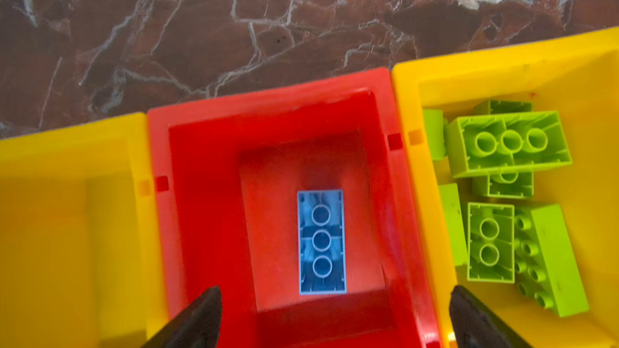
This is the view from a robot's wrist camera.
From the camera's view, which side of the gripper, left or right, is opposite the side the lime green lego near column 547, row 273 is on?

Left

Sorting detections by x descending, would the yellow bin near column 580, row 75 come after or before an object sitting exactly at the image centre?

Before

